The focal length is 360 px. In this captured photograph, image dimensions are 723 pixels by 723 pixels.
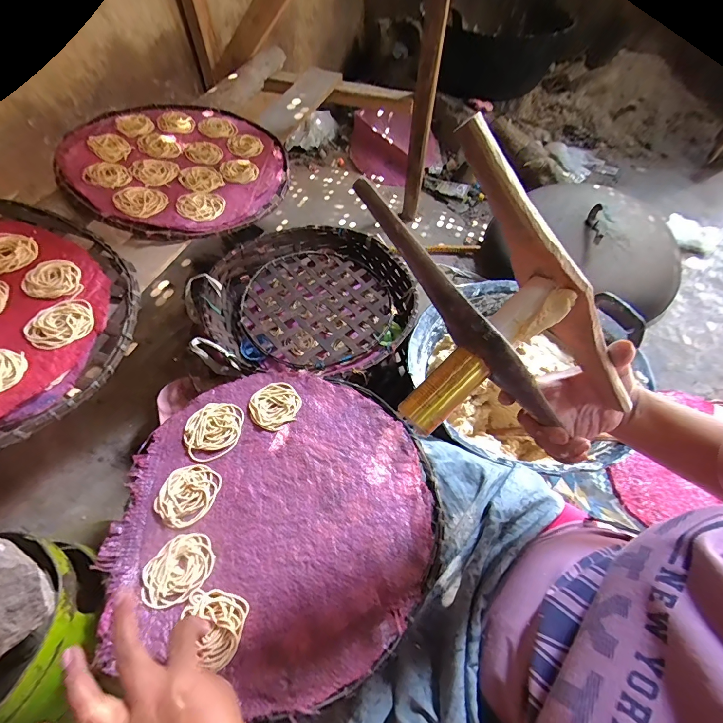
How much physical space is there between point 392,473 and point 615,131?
163.3 cm

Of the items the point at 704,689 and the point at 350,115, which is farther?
the point at 350,115

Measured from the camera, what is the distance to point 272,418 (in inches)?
18.76

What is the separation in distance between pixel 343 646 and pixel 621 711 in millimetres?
217

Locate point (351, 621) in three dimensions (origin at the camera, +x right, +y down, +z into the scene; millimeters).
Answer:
(-9, 249, 343)

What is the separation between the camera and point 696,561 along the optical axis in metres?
0.23

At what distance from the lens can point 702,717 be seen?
17.9 cm

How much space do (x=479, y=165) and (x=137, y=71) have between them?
1.04 m

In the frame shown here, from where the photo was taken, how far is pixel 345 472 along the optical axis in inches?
17.06

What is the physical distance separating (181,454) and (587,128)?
1.72 m

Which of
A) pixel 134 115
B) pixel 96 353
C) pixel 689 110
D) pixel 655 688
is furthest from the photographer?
pixel 689 110

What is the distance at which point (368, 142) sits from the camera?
1.32 metres

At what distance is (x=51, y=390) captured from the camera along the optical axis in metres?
0.41

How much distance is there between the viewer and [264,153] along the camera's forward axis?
0.70 metres

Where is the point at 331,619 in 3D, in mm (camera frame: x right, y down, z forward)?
(-28, 249, 346)

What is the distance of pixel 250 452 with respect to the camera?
1.493 ft

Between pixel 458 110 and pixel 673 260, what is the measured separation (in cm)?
80.8

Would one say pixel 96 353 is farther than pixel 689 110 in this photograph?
No

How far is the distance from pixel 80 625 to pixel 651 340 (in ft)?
3.73

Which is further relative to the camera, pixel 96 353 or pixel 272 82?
pixel 272 82

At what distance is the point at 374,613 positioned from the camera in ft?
1.12

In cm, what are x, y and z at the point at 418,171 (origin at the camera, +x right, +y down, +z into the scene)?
(16.5, -54.3, 102.8)

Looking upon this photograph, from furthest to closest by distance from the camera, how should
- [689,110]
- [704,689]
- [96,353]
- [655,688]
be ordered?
1. [689,110]
2. [96,353]
3. [655,688]
4. [704,689]
